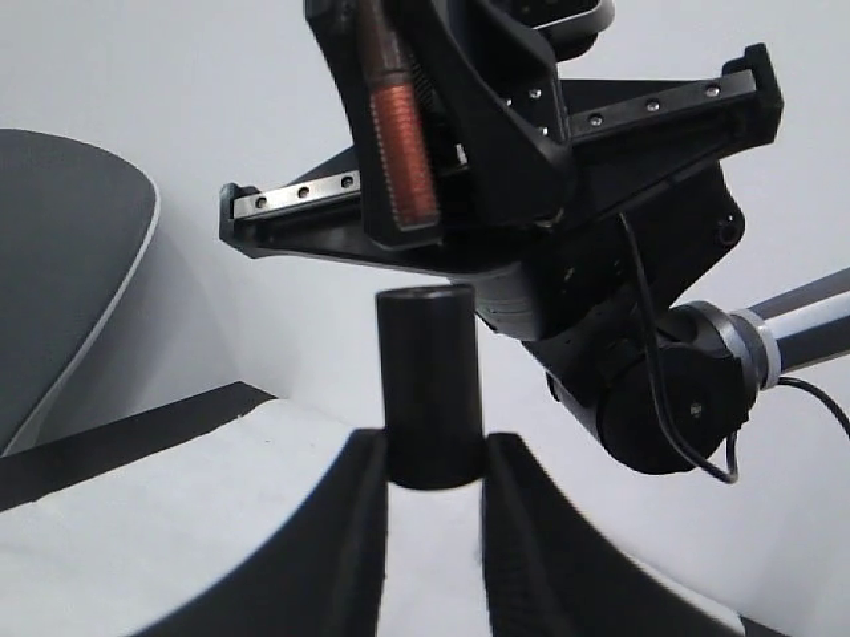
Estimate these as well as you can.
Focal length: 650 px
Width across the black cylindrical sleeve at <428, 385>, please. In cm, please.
1.7 centimeters

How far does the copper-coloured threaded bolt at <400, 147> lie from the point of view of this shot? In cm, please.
13.9 centimeters

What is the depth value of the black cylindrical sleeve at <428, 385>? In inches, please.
4.3 inches

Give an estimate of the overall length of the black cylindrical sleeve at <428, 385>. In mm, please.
34 millimeters

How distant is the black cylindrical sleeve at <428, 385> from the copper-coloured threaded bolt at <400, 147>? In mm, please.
55 millimeters

